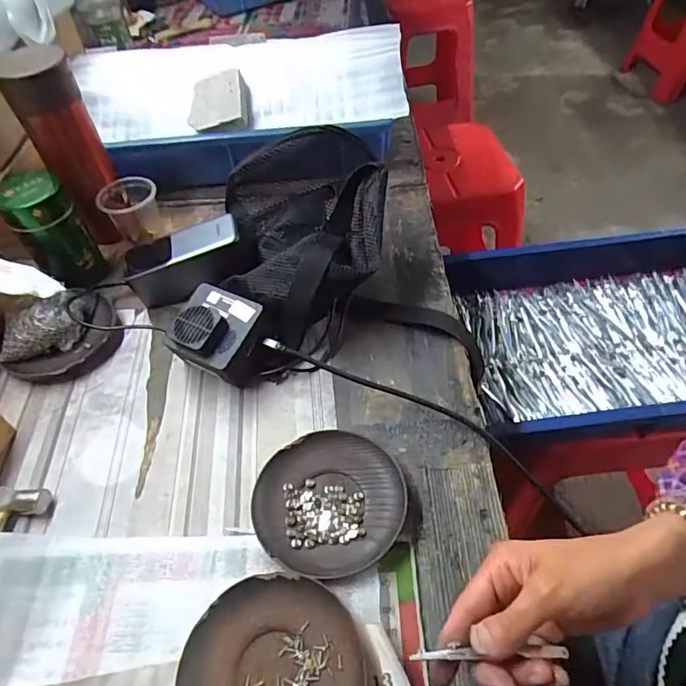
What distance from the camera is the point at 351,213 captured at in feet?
1.713

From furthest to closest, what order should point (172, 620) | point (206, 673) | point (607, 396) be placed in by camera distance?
point (607, 396) > point (172, 620) > point (206, 673)

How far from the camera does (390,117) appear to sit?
0.614 metres

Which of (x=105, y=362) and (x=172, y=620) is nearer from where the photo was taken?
(x=172, y=620)

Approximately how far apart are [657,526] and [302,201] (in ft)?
1.448

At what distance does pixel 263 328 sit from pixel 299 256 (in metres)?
0.083

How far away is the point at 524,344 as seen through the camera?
0.659 meters

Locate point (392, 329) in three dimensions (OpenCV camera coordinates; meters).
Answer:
(0.051, -0.014, 0.501)

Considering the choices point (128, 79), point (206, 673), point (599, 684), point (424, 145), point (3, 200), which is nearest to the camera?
point (206, 673)

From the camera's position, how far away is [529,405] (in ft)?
1.889

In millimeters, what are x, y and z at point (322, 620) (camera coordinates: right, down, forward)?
(-14, 188, 331)

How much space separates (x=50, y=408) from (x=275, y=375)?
218 mm

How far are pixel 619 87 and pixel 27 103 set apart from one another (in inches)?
80.38

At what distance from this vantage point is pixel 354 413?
0.446m

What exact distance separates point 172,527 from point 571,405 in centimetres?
45.0

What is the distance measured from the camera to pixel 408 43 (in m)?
1.629

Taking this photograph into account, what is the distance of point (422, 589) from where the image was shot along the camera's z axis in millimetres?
352

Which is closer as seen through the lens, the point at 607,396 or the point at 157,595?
the point at 157,595

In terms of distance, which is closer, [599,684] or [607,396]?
[599,684]

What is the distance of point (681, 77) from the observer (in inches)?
69.86

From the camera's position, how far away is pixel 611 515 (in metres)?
0.961

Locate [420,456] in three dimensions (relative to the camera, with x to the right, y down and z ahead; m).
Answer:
(0.066, 0.096, 0.415)

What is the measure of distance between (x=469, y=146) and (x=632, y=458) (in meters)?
0.666
